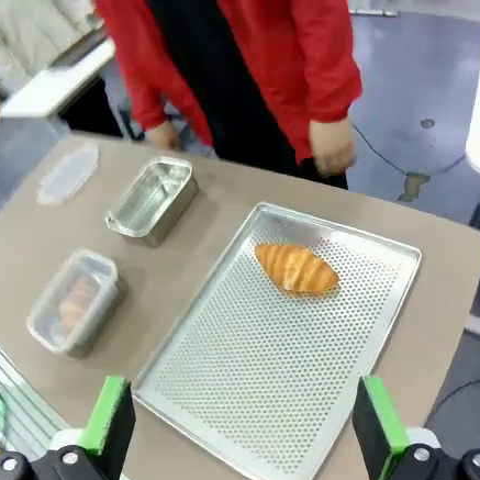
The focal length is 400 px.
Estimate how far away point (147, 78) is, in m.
0.81
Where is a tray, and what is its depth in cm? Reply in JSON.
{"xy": [265, 374], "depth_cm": 55.9}
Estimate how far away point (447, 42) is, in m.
2.27
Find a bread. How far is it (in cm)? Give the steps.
Location: (294, 268)
Endpoints: (260, 266), (337, 273)
Apparent size = √((337 - 260)² + (273 - 266)²) = 77 px
Physical size ≈ 12.2 cm
Distance from the camera = focal length × physical size / apparent size = 400 × 12.2 / 77 = 63.4 cm
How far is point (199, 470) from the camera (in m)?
0.51
